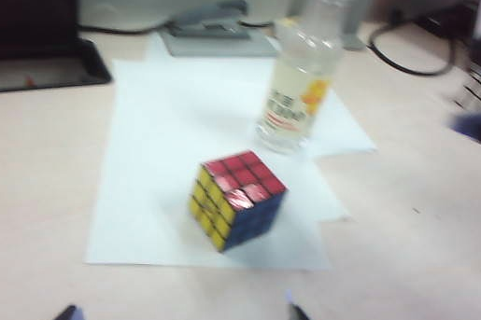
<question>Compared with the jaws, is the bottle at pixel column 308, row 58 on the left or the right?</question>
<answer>right</answer>
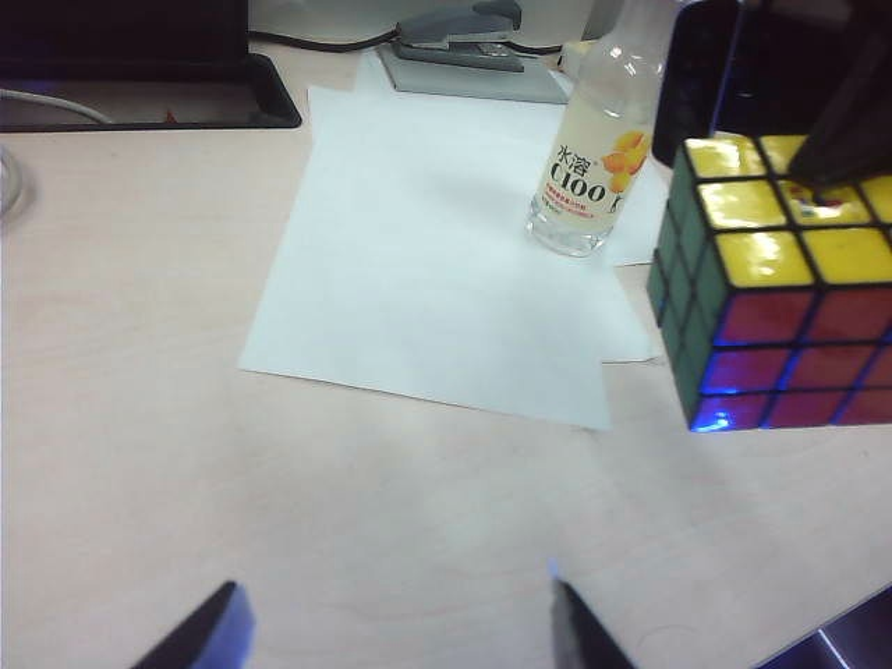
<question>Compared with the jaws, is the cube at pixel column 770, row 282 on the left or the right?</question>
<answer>right</answer>
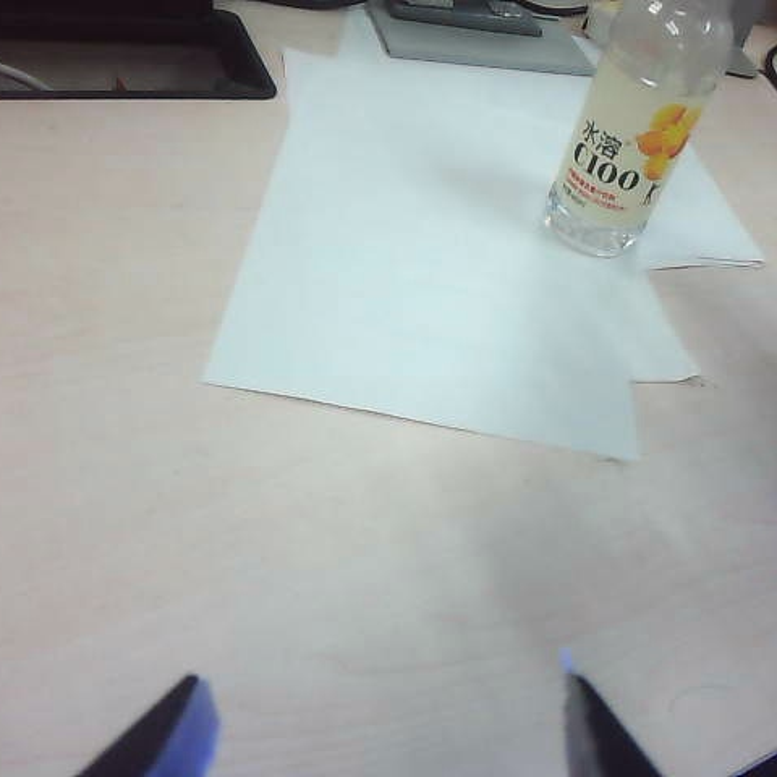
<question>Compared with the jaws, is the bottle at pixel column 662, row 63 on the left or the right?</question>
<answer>right</answer>
